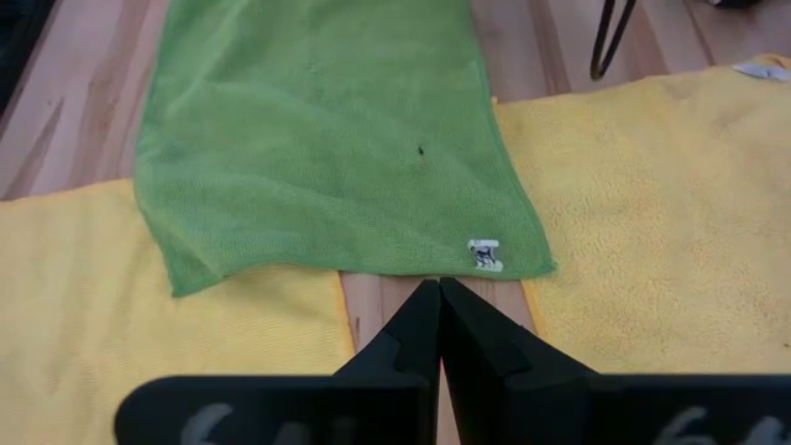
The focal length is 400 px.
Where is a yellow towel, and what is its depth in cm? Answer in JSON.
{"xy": [100, 334], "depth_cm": 26.4}
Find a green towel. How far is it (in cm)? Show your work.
Location: (323, 158)
Opposite edges: (137, 149), (497, 131)
Size in the image = √((497 - 137)² + (149 - 131)²) = 360 px
Actual size ≈ 29.1 cm
Depth = focal length × actual size / size in the image = 400 × 29.1 / 360 = 32.3 cm
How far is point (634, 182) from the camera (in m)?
0.30
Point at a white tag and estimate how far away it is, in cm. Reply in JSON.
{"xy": [482, 246], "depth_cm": 27.5}
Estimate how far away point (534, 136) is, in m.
0.32
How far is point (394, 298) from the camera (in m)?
0.27
